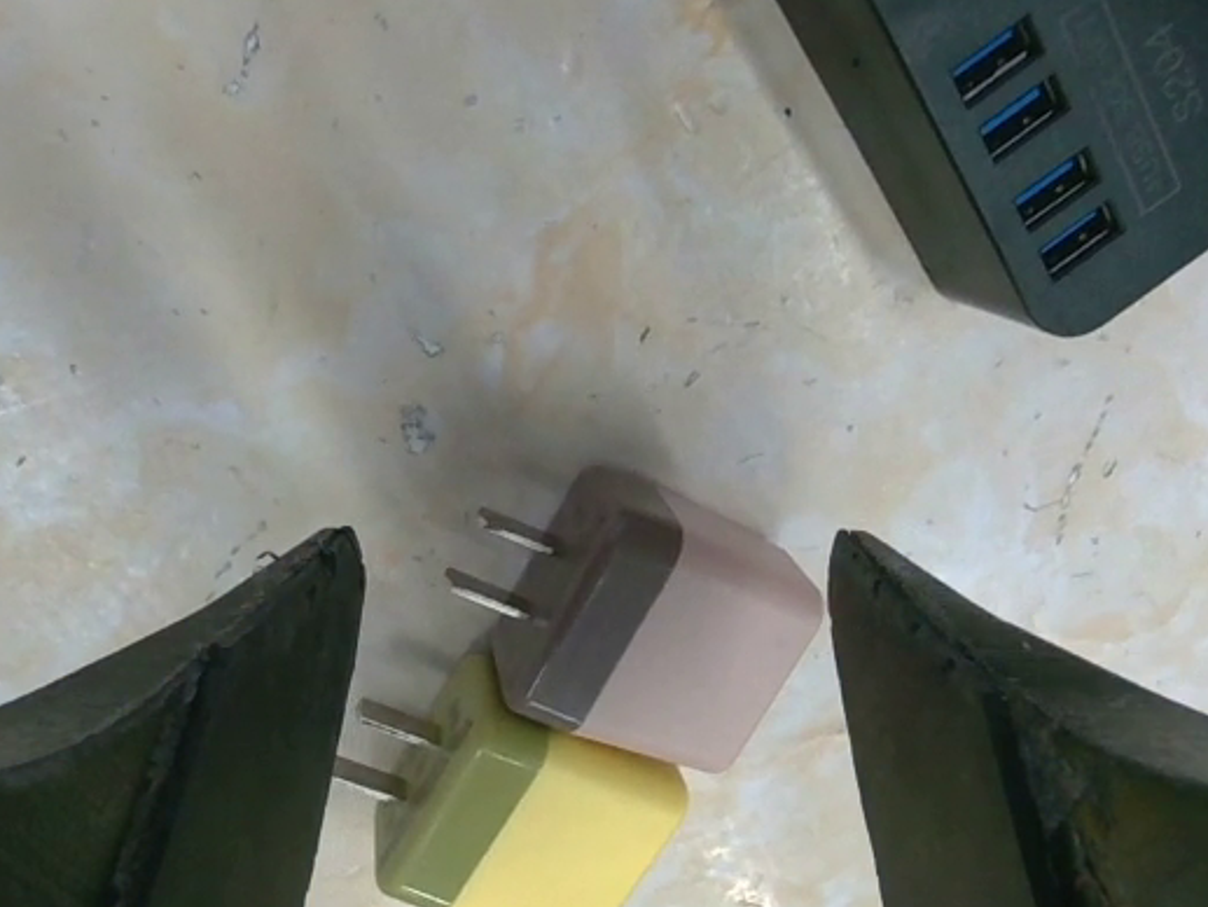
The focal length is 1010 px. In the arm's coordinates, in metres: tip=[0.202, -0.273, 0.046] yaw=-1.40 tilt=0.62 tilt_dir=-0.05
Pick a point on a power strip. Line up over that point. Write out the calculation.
Power strip: at (1008, 1)
Going straight down, the gripper lands at: (575, 512)
Error right in the image: about 0.058 m
Error up in the image: about 0.078 m
Image right, in the arm's axes = (cos(yaw), sin(yaw)) = (cos(-1.40), sin(-1.40)) = (0.170, -0.985)
Image up, in the arm's axes = (-sin(yaw), cos(yaw)) = (0.985, 0.170)
Move = error right * image right + error up * image up = 0.058 * (0.170, -0.985) + 0.078 * (0.985, 0.170) = (0.087, -0.044) m
Target = tip + move = (0.202, -0.273) + (0.087, -0.044) = (0.289, -0.317) m
Distance to move = sqrt(0.087^2 + (-0.044)^2) = 0.097 m
Lined up to begin with (within 0.02 m)? 0.097 >= 0.02, so no
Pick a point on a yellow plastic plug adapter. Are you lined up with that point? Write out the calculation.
Yellow plastic plug adapter: at (531, 814)
Going straight down, the gripper lands at: (575, 512)
Error right in the image: about -0.009 m
Error up in the image: about -0.052 m
Image right, in the arm's axes = (cos(yaw), sin(yaw)) = (cos(-1.40), sin(-1.40)) = (0.170, -0.985)
Image up, in the arm's axes = (-sin(yaw), cos(yaw)) = (0.985, 0.170)
Move = error right * image right + error up * image up = -0.009 * (0.170, -0.985) + (-0.052) * (0.985, 0.170) = (-0.053, 0.000) m
Target = tip + move = (0.202, -0.273) + (-0.053, 0.000) = (0.149, -0.273) m
Distance to move = sqrt((-0.053)^2 + 0.000^2) = 0.053 m
Lined up (within 0.02 m)? 0.053 >= 0.02, so no
